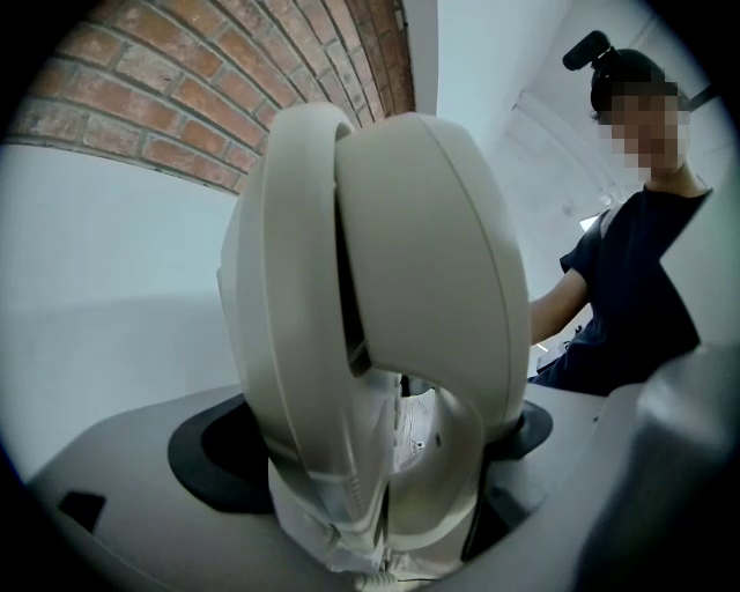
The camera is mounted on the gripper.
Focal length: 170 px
Input: Verify: the surface at 223,192 has smaller depth from the camera than the surface at 221,209. True or false?
Output: False.
Input: The surface at 516,182 vs the surface at 260,155: how much deeper into the scene is the first?
Output: About 1.166 meters.
Input: Tell me how far into the scene the surface at 523,192 sits, measured from the camera.
Output: About 1.527 meters.
Input: What is the Euclidean distance between the surface at 516,182 and the surface at 260,155?
Output: About 2.469 meters.
Input: Quick check: how far is the surface at 523,192 from the surface at 221,209?
Output: About 2.651 meters.
